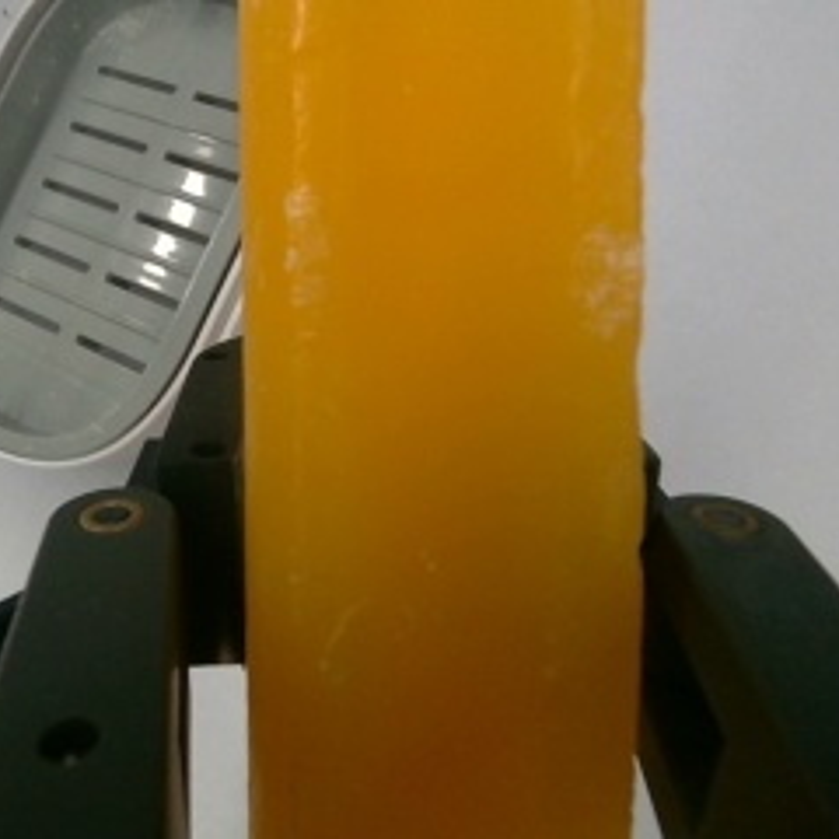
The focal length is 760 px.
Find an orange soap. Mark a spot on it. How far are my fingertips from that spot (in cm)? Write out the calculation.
Where the fingertips would meet: pixel (359, 387), depth ≈ 10.8 cm
Orange soap: pixel (445, 131), depth ≈ 6.7 cm
Forward = object depth - fingertip depth = 6.7 - 10.8 = -4.1 cm
Right of the fingertips ≈ 0.6 cm
Down from the fingertips ≈ -2.1 cm
Distance = √(forward² + right² + down²) = √((-4.1)² + 0.6² + (-2.1)²) = 4.6 cm
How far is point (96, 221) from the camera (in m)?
0.188
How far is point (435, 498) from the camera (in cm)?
6.9
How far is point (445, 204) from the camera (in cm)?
6.8
